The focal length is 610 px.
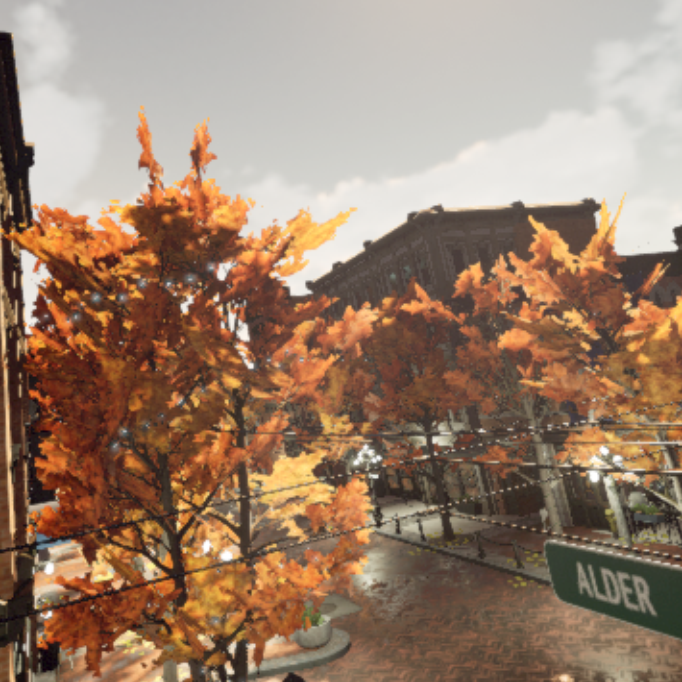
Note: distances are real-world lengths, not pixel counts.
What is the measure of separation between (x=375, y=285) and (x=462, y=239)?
7124mm

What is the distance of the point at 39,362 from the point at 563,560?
1912 centimetres

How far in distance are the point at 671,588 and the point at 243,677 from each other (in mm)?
8198

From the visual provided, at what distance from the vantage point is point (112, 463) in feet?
29.9

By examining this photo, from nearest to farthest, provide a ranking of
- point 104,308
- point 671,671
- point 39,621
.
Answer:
point 104,308
point 671,671
point 39,621

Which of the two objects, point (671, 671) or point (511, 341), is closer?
point (671, 671)

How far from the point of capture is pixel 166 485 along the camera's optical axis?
1035 centimetres

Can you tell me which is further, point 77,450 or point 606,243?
point 606,243

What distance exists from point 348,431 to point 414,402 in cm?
826

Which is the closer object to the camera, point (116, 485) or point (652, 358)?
point (116, 485)

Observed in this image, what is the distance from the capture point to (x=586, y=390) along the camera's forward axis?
1702 cm

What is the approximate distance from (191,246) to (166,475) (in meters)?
3.79

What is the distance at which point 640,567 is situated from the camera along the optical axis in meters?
4.92

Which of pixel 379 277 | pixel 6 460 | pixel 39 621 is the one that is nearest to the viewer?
pixel 6 460

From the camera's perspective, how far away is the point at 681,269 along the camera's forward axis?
1067 inches

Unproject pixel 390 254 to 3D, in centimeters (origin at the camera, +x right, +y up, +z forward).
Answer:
(264, 505, 3423)

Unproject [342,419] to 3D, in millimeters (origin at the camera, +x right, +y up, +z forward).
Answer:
(-84, -3750, 32948)

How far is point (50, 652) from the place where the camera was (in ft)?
61.6

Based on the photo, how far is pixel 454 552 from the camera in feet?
81.7

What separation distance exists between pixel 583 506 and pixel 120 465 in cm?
2071

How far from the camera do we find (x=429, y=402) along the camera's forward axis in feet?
86.5

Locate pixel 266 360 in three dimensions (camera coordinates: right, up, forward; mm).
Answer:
(-1354, -252, 10826)

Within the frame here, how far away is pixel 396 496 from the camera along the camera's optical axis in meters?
38.4
